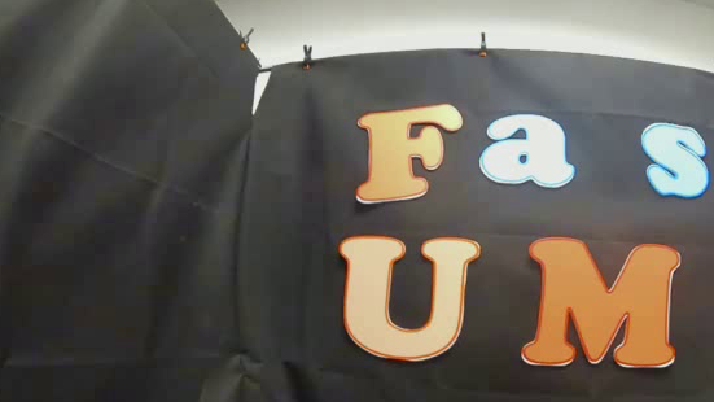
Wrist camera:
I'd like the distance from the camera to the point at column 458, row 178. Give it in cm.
96.8 centimetres or so.

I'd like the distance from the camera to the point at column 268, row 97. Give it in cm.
118.3 centimetres or so.

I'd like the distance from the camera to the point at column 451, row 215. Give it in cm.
93.0 centimetres or so.

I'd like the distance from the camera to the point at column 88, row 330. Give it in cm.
52.2 centimetres or so.

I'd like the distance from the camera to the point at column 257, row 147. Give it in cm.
109.7 centimetres or so.

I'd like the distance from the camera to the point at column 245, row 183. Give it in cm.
103.9 centimetres or so.

